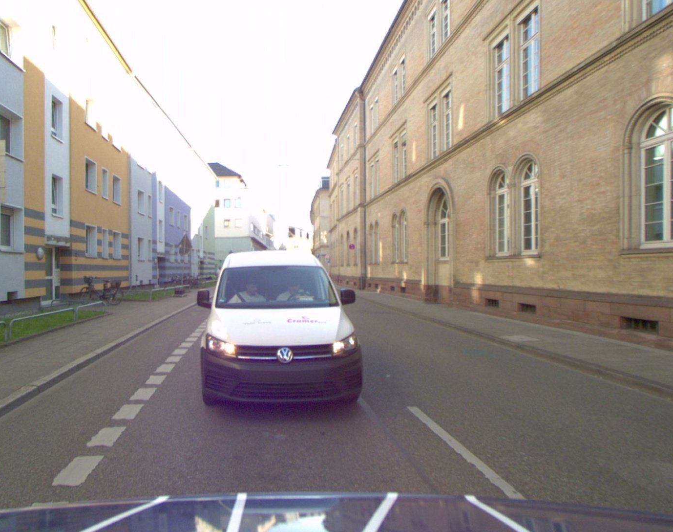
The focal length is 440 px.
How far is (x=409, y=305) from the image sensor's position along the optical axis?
19.9 metres

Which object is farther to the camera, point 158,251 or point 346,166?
point 346,166

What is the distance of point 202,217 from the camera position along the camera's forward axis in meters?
43.2

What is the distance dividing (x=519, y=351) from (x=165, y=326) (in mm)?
8710

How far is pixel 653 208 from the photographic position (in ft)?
33.1

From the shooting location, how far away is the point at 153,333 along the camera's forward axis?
10758 millimetres

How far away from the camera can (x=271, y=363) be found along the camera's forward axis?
14.0 feet

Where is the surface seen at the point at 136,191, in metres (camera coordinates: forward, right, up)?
(23.20, -11.35, 4.16)

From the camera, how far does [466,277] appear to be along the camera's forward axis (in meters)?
17.0

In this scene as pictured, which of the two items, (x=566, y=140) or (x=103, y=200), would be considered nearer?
(x=566, y=140)

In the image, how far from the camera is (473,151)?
1648 cm

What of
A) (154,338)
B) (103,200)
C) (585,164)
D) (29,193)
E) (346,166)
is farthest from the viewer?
(346,166)

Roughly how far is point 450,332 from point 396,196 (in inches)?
532

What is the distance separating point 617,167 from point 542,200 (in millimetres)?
2358

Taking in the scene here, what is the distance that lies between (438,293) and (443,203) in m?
3.80

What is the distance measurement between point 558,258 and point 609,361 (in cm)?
373

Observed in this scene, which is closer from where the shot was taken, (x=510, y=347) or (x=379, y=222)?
(x=510, y=347)

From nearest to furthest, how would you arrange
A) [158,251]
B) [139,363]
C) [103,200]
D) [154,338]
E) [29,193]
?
[139,363], [154,338], [29,193], [103,200], [158,251]

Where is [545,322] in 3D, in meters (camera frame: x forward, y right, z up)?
(12.34, 4.91, -1.42)

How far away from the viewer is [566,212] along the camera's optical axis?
11879mm

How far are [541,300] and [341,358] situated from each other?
9.38m

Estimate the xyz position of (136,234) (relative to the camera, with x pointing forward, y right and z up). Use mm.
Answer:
(23213, -11347, 1770)

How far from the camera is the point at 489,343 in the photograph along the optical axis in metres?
10.9
